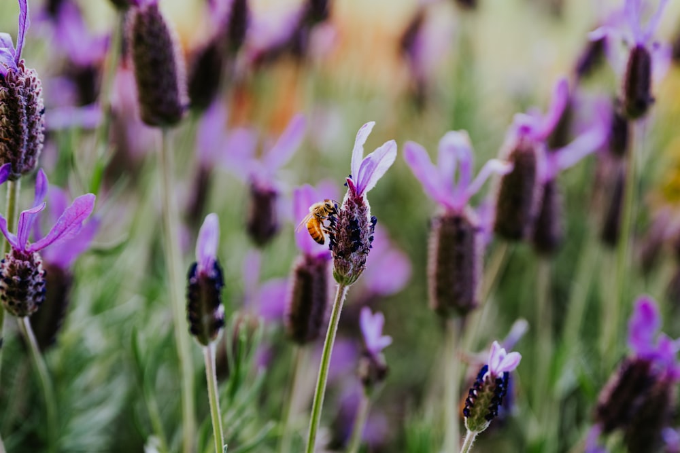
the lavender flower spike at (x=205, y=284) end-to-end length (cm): 3
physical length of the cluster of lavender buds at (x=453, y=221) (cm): 5
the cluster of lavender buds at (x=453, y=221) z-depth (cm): 32
